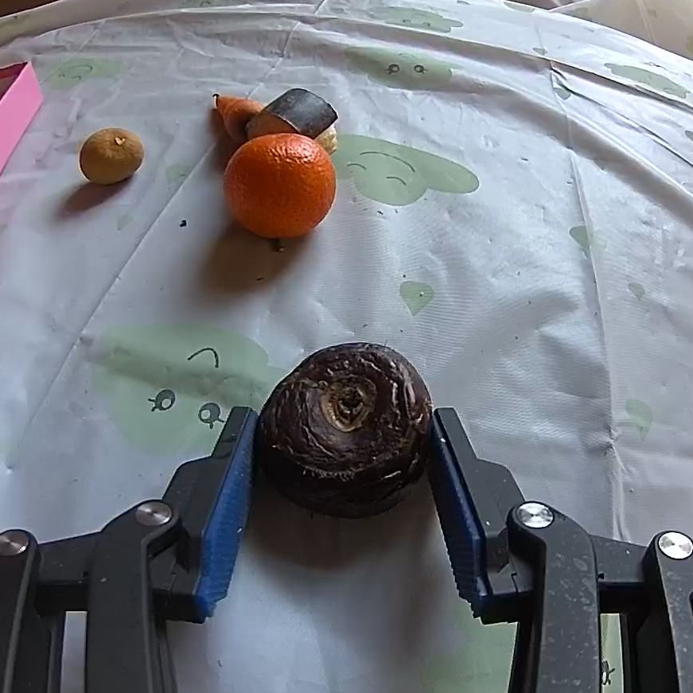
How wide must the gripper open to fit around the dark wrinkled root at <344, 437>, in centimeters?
4.1 centimeters

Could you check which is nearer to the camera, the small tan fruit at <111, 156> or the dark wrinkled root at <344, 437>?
The dark wrinkled root is nearer the lens.

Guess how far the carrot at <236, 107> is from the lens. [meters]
Roughly 0.208 meters from the viewpoint.

